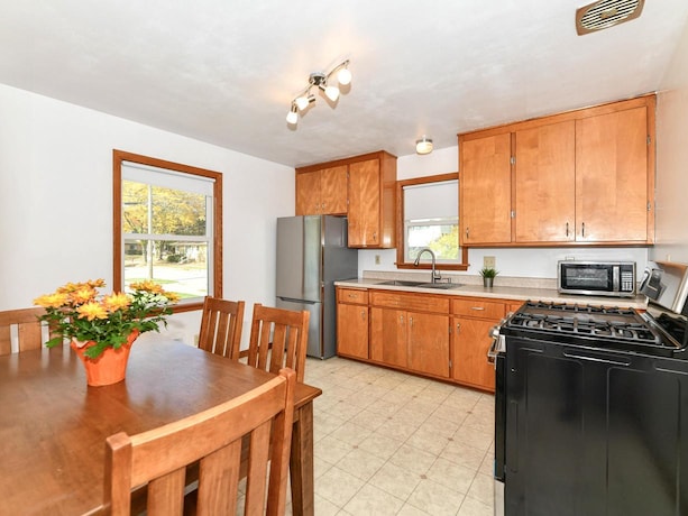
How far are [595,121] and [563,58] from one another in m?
0.90

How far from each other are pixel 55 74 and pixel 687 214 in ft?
12.1

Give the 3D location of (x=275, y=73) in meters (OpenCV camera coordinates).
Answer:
(-0.44, -1.17, 2.16)

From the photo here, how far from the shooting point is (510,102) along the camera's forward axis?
261cm

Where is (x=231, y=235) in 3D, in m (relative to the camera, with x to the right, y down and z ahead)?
(-1.25, -0.25, 3.76)

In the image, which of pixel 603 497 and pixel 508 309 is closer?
pixel 603 497

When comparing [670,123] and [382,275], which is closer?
[670,123]

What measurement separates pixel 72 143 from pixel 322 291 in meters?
2.57

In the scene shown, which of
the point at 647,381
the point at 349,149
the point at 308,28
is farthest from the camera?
the point at 349,149

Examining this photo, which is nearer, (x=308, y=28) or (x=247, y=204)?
(x=308, y=28)

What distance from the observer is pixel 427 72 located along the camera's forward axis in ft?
7.10

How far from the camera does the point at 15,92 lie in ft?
7.68

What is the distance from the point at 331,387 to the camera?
10.2ft

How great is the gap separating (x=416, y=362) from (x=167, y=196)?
292 cm

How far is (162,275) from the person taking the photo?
328 centimetres

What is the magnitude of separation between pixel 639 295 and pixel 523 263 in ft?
2.88

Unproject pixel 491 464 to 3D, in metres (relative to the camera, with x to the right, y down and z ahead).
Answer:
(0.86, 1.22, 2.02)

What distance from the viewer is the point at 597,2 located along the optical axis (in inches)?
61.6

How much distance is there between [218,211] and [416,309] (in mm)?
2296

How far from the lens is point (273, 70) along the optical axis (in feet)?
6.96

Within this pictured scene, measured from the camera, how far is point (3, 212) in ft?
7.55

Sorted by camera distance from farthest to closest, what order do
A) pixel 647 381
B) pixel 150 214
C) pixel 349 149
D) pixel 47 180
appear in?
pixel 349 149
pixel 150 214
pixel 47 180
pixel 647 381

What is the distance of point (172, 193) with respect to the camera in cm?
334
